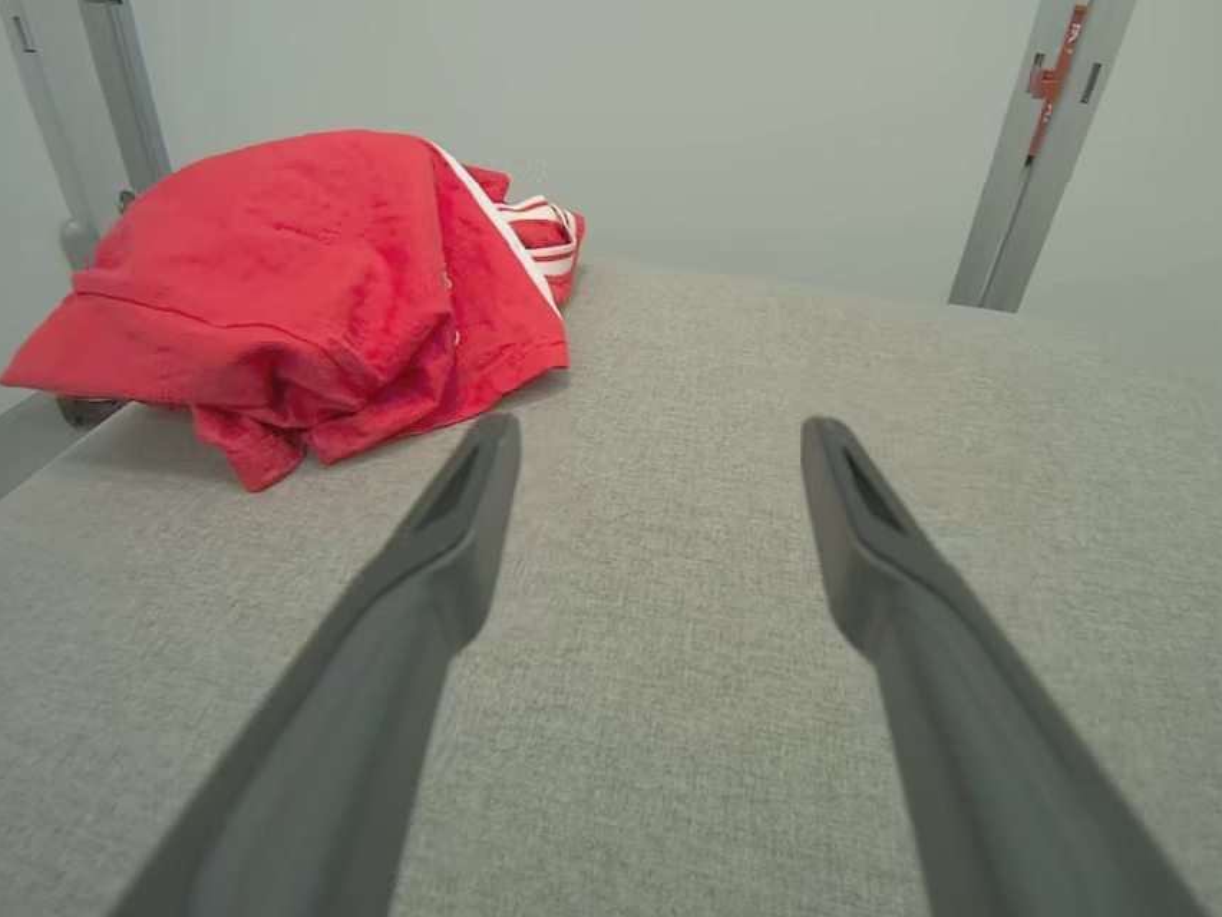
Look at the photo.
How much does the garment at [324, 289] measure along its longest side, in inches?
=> Best guess, 11.0 inches.
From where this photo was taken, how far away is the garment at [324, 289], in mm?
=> The garment at [324, 289] sits about 282 millimeters away.
